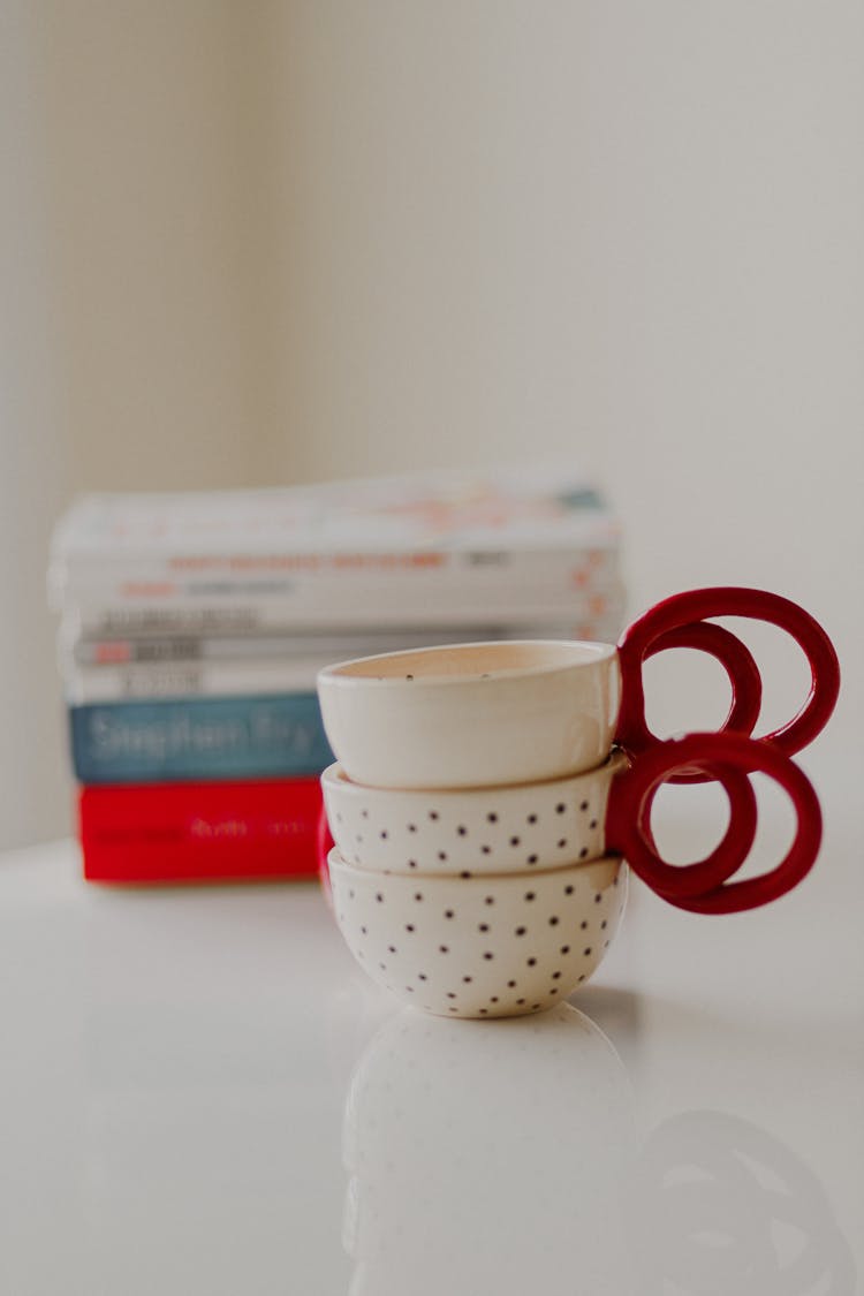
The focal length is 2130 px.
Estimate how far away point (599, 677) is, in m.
0.59
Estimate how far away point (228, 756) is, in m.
0.79
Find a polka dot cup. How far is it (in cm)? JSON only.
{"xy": [471, 823], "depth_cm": 58.8}
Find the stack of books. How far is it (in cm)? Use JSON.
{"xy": [267, 629], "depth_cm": 79.2}
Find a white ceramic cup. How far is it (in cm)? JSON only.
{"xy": [547, 697], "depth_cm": 58.4}
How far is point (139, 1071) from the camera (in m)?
0.60
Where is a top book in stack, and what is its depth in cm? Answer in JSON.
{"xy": [345, 558], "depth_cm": 78.8}
